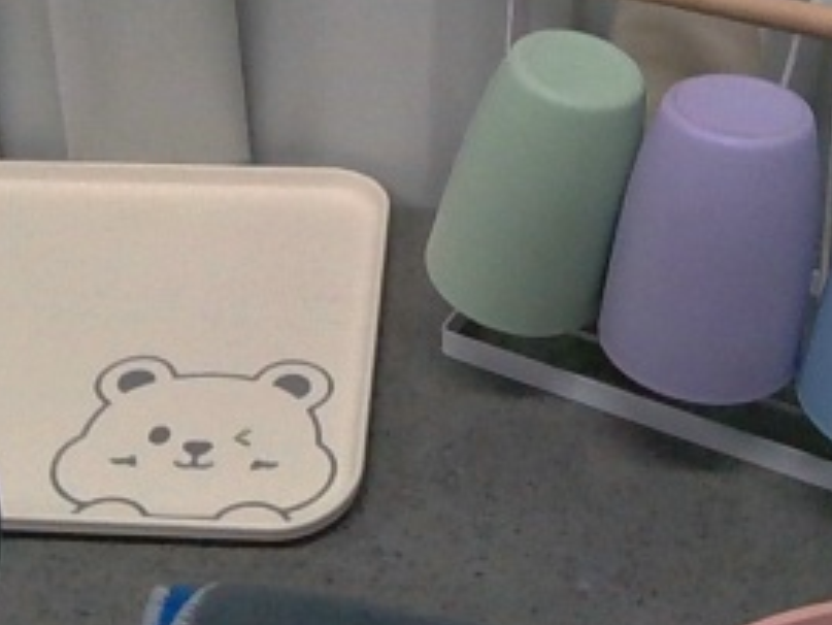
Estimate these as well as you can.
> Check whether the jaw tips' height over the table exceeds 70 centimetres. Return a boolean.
False.
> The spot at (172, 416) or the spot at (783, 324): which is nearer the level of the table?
The spot at (172, 416).
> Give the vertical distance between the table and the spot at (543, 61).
16.2 centimetres.
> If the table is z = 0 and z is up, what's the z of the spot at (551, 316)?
6.1 centimetres.
